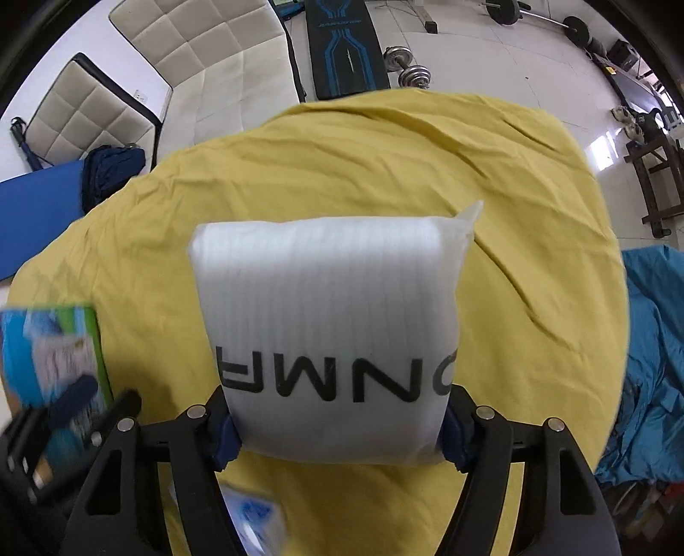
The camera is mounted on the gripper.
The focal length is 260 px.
Which of the white foam pack at (x=333, y=329) or point (x=487, y=91) is the shorter distance from the camera? Answer in JSON. Answer: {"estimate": "white foam pack at (x=333, y=329)"}
Looking at this photo, would you say point (x=285, y=322) is nearer to the camera than point (x=381, y=135)? Answer in JSON. Answer: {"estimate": true}
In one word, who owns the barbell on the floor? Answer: Unknown
How far into the scene is point (x=310, y=302), counting from the camera in millimetres? Answer in JSON. Answer: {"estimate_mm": 67}
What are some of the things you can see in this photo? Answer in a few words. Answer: White package, yellow cloth, black gripper, cushioned chairs, dumbbell, barbell
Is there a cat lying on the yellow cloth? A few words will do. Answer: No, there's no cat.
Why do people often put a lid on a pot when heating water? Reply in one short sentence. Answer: A lid keeps the heat in, so the water boils faster.
